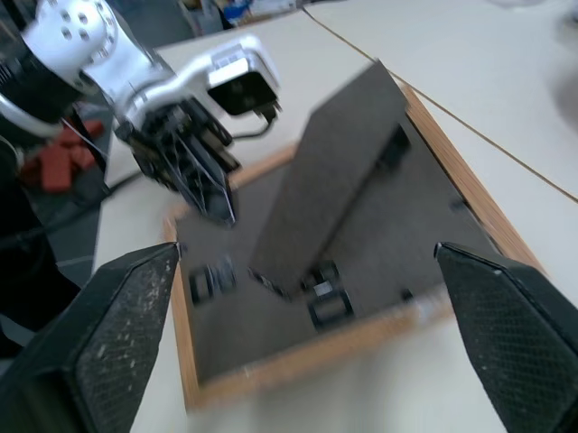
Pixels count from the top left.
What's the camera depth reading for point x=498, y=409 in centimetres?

7.5cm

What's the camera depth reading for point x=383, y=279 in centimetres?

16.2cm

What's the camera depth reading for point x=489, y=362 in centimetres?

7.6cm

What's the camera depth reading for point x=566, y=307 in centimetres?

6.3cm

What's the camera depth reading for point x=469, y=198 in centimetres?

16.4cm

